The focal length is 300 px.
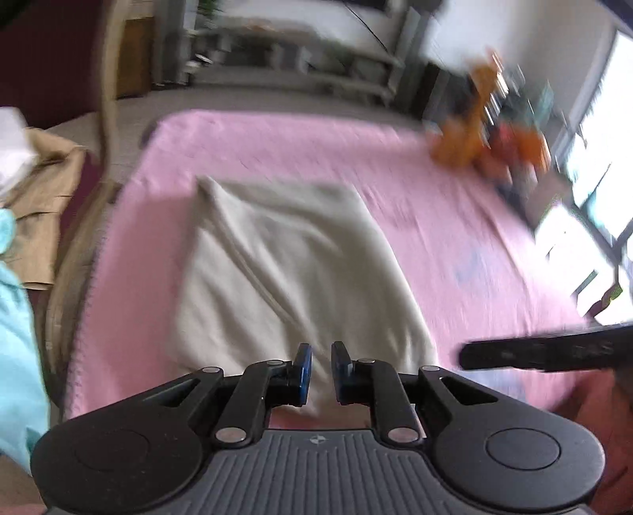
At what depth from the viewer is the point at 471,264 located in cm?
35.7

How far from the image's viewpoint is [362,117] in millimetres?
1867

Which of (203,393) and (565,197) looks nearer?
(203,393)

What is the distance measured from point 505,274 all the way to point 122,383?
1.515 feet

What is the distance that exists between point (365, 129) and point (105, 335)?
617 mm

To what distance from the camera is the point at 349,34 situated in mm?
1737

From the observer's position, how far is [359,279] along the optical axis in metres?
0.239

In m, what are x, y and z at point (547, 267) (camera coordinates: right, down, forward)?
(0.416, -0.023, 0.420)

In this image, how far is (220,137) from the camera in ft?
1.429

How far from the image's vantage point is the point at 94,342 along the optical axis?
0.612 feet

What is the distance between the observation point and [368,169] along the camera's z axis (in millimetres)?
459

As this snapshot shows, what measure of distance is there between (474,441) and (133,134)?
168.5 centimetres

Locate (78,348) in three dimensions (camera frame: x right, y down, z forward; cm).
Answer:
(-19.8, 5.7, 17.8)

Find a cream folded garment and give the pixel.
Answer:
(285, 269)

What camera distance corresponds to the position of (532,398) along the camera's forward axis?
23.7 centimetres

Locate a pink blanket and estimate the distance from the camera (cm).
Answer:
(455,222), 41.6 cm

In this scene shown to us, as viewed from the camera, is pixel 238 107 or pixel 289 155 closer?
pixel 289 155

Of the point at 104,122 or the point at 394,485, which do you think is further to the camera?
the point at 104,122

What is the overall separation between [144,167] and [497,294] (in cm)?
51.1
